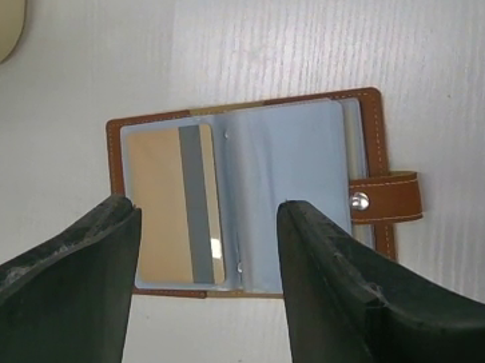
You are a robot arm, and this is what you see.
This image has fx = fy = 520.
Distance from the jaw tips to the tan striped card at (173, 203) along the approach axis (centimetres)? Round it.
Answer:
8 centimetres.
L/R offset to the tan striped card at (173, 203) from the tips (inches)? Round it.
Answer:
1 inch to the left.
